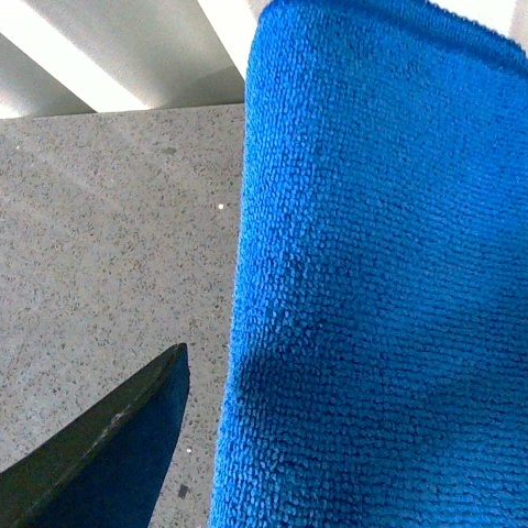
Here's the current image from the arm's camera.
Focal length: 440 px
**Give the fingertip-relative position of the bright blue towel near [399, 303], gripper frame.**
Right by 1.1 cm, up by 0.7 cm, forward by 1.4 cm.

